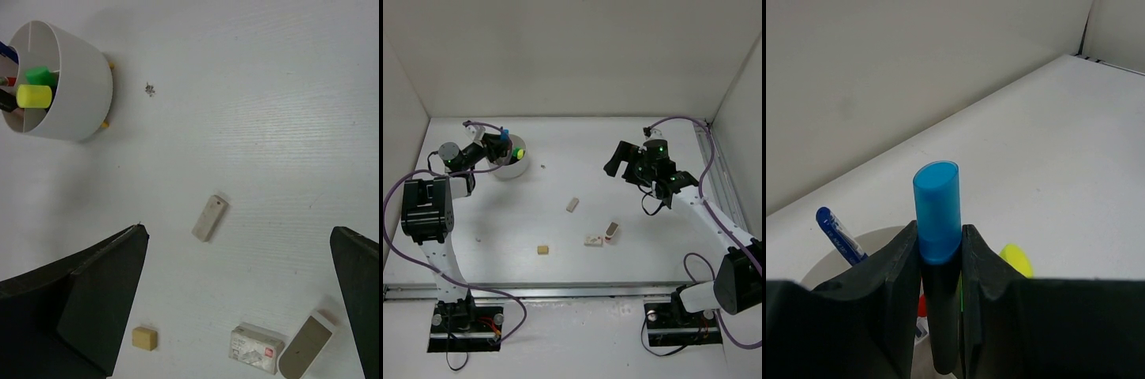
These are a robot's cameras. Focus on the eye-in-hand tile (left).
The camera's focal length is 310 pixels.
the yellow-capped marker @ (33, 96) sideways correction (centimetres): 23.2 left
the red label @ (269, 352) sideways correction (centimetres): 3.3 right
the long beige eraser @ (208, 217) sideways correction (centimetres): 3.3 left
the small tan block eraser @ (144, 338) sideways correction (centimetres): 11.9 left
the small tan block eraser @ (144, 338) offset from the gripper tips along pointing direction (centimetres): 3.3
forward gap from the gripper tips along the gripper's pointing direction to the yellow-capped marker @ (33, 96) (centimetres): 22.6
